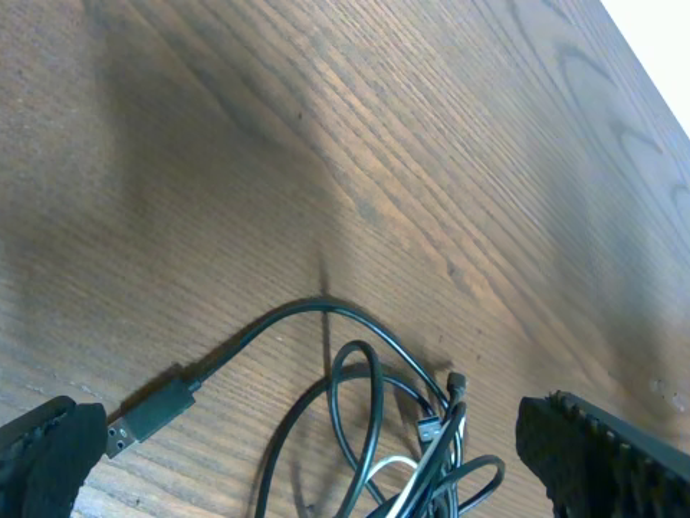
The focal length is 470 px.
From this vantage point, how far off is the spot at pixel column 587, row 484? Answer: 8.4 centimetres
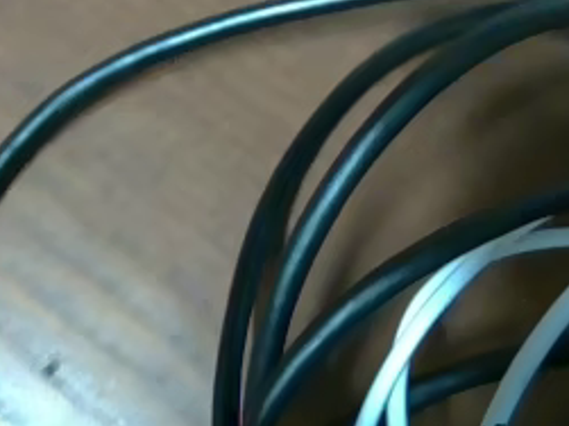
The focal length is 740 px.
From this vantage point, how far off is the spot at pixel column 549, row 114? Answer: 15.1 centimetres
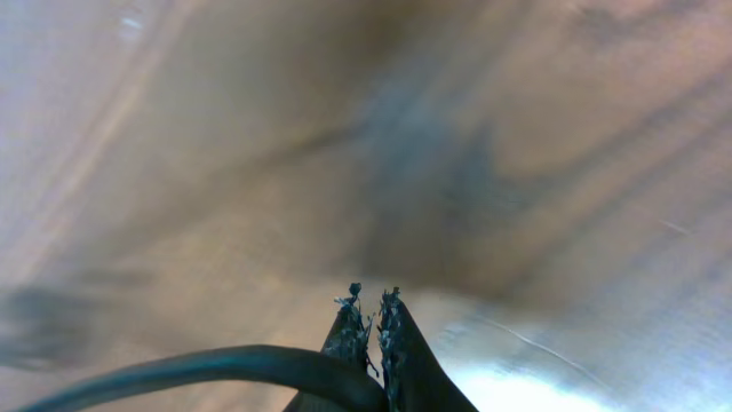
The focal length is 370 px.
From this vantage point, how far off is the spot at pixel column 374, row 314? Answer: 16.7 centimetres
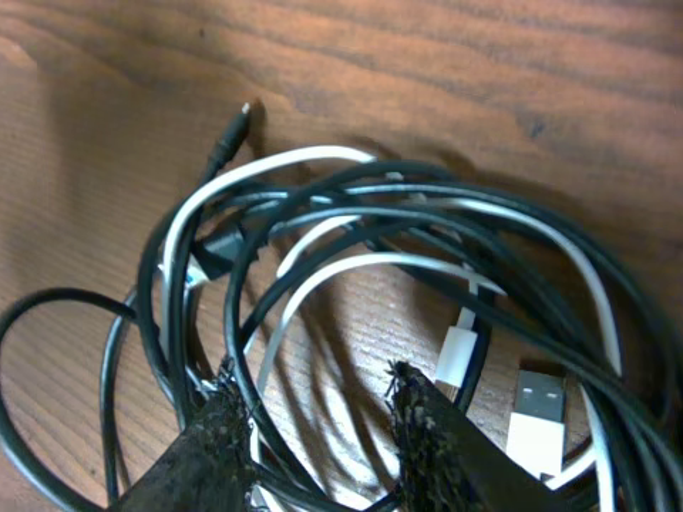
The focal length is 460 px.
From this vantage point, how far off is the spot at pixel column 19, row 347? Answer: 21.7 centimetres
